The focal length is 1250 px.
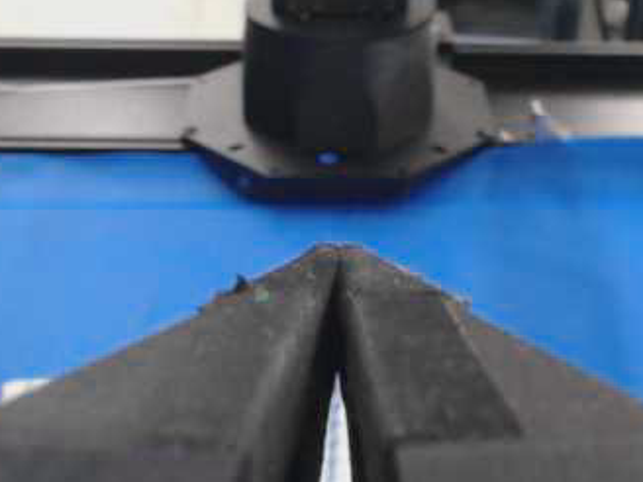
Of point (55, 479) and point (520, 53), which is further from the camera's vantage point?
point (520, 53)

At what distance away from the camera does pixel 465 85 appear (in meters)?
0.850

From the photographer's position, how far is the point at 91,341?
2.065 ft

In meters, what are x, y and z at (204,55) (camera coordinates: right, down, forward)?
(-0.084, -0.134, 0.899)

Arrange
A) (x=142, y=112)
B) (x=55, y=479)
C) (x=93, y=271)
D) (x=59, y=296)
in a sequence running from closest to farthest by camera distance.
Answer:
(x=55, y=479)
(x=59, y=296)
(x=93, y=271)
(x=142, y=112)

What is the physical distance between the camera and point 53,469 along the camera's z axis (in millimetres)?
64

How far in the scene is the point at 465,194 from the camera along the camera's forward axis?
766 millimetres

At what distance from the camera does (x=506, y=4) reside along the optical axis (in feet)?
6.804

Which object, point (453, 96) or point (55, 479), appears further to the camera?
point (453, 96)

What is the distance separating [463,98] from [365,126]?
10.9cm

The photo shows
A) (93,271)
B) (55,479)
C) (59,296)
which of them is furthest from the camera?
(93,271)

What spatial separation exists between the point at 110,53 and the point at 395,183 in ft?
0.890

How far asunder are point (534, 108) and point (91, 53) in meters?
0.320

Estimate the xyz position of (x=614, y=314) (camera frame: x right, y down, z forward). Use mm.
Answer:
(35, 9, 148)

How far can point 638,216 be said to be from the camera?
75.1 centimetres

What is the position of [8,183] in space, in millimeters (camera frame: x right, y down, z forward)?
(-194, -36, 773)

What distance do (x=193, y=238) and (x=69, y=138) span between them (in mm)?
147

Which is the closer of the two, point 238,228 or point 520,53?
point 238,228

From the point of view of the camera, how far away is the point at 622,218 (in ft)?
2.455

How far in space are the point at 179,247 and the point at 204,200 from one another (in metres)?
0.055

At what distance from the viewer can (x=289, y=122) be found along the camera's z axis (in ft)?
2.487

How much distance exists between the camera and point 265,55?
2.440ft

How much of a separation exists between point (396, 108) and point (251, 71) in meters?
0.092
